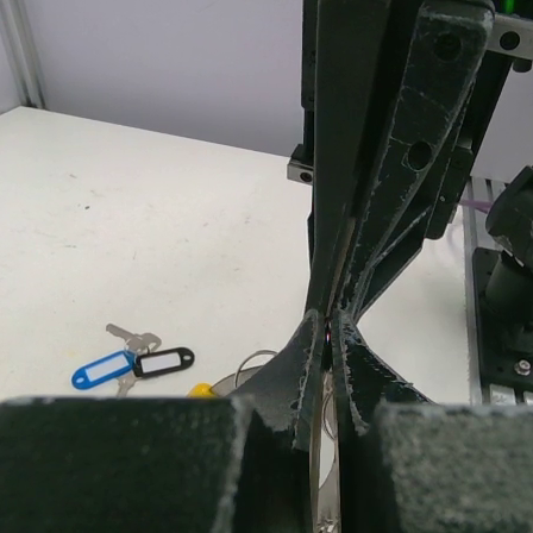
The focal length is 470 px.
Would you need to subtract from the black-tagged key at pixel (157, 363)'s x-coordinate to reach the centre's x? no
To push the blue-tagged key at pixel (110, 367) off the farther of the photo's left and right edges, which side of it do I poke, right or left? left
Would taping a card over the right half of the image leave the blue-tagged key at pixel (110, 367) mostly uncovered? yes
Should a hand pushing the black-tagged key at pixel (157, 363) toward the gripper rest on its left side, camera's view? yes
